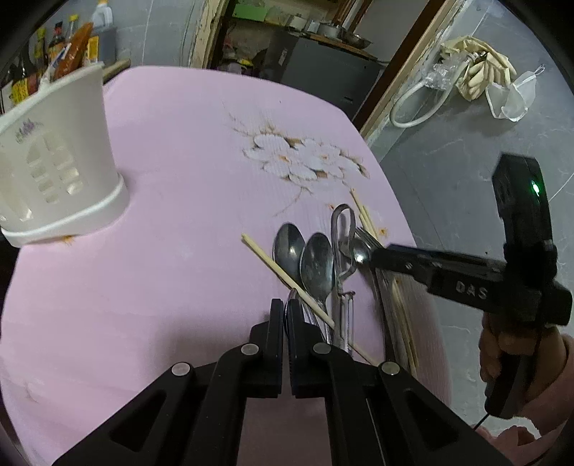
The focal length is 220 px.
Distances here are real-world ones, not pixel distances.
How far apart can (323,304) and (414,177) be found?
2.617 feet

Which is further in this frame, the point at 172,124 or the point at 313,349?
the point at 172,124

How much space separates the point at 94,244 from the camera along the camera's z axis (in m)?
0.14

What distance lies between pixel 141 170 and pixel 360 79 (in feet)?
3.91

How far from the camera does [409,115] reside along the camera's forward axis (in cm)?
65.6

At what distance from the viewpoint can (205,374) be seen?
0.07 m

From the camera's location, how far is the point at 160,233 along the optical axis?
0.16 meters

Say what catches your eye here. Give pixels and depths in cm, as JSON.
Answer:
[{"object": "metal peeler", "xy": [342, 251], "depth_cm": 20.4}]

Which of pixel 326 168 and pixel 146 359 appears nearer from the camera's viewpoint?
pixel 146 359

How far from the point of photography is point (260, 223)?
19.6 centimetres

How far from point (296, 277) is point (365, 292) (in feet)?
0.23

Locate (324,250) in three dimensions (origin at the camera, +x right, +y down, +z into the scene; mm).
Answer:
(35, 1, 187)

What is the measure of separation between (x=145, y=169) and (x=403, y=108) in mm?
904

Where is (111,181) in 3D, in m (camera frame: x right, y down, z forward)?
(-0.139, -0.056, 0.133)

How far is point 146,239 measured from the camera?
15.5cm

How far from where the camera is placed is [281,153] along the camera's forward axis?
0.27m

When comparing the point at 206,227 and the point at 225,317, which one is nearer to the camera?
the point at 225,317

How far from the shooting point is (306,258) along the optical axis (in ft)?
0.58
